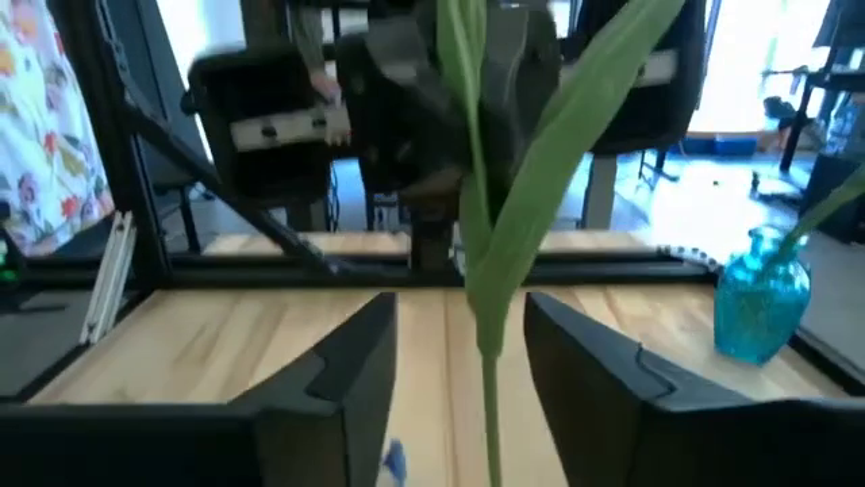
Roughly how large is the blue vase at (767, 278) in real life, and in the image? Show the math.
Physical size ≈ 12.3 cm
Edges: (741, 358), (783, 234)
Size in the image = sqrt((783 - 741)^2 + (358 - 234)^2) = 131 px
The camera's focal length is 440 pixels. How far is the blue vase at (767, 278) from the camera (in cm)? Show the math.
Distance from the camera = focal length * physical size / size in the image = 440 * 12.3 / 131 = 41.3 cm
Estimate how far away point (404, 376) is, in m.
0.417
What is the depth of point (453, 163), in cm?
11.5
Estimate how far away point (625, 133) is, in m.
0.174
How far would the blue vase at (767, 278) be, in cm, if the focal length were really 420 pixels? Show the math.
Distance from the camera = focal length * physical size / size in the image = 420 * 12.3 / 131 = 39.4 cm
